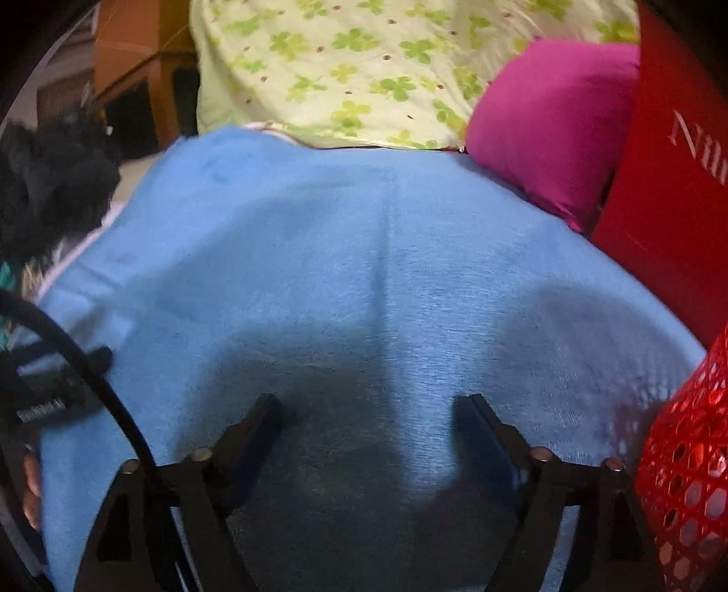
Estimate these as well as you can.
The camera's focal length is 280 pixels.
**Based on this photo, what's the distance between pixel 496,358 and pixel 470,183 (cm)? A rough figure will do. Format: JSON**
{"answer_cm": 29}

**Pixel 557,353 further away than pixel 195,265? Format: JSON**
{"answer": false}

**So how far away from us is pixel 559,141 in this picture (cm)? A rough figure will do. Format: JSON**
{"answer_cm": 22}

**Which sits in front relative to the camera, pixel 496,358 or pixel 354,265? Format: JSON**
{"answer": "pixel 496,358"}

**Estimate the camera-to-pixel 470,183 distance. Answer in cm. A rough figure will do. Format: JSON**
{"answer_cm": 33}

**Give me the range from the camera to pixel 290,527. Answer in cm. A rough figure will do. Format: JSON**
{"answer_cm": 8}

